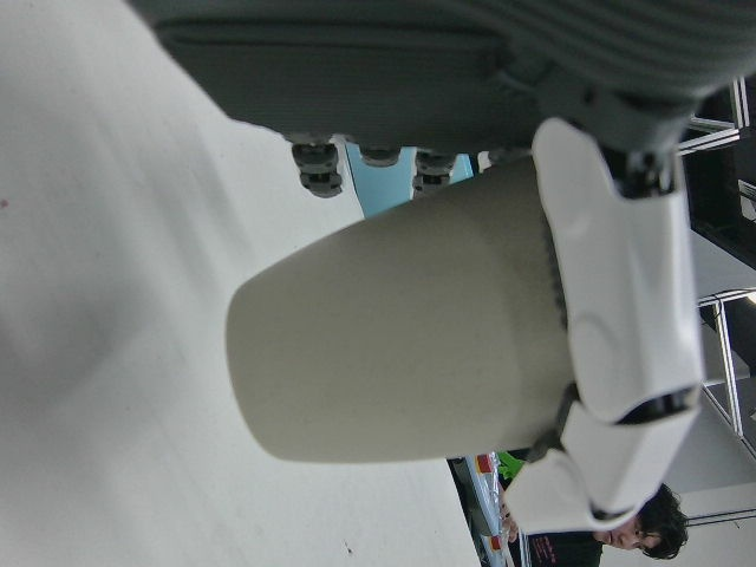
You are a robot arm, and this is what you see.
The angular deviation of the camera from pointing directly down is 75°.
